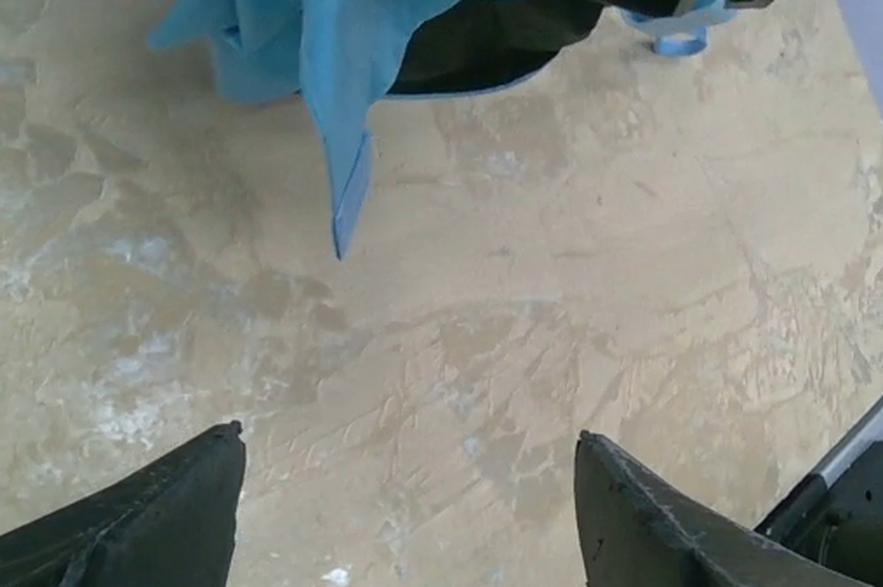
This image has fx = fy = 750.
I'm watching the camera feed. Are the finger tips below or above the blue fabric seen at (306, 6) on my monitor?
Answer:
Below
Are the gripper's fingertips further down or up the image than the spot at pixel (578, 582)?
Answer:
Up
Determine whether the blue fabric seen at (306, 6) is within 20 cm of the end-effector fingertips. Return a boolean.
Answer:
True
